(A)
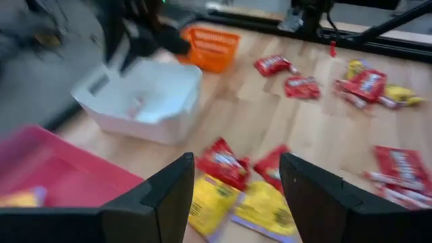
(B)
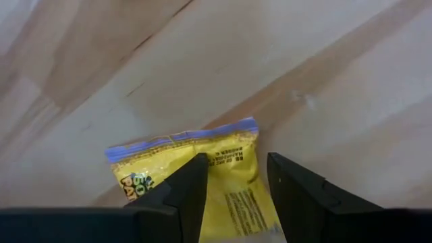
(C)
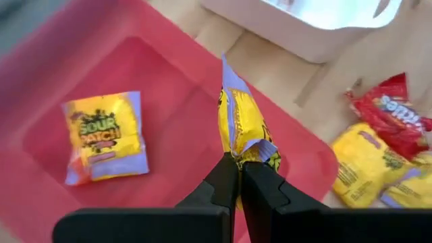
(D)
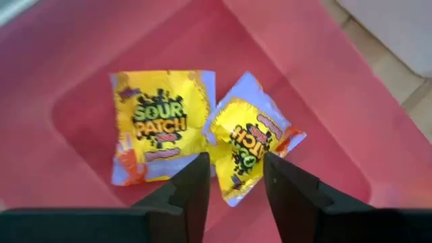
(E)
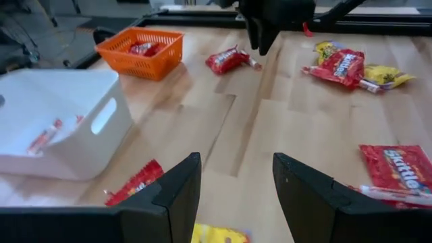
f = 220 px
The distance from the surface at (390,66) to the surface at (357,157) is 24 centimeters.
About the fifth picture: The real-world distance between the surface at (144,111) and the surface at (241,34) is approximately 33 centimeters.
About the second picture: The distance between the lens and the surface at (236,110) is 11 centimeters.
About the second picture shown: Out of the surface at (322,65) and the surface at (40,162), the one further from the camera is the surface at (40,162).
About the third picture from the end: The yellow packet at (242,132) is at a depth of 10 centimeters.
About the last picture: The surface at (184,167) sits 9 centimeters from the camera.
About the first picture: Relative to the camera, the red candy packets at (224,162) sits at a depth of 34 centimeters.
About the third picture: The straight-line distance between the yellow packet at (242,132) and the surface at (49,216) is 22 centimeters.
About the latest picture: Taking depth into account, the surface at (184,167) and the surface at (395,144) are 30 centimeters apart.
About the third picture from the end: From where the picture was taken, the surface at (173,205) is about 21 centimeters away.
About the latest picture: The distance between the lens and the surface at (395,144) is 27 centimeters.
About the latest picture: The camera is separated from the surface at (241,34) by 56 centimeters.
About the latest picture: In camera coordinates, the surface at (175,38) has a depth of 46 centimeters.
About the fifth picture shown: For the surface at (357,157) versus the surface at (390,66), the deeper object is the surface at (390,66).
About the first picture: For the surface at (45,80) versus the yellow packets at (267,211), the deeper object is the surface at (45,80).
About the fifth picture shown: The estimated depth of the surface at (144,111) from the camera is 37 centimeters.
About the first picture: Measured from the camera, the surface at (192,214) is 29 centimeters away.
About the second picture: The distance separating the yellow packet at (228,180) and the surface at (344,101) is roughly 7 centimeters.
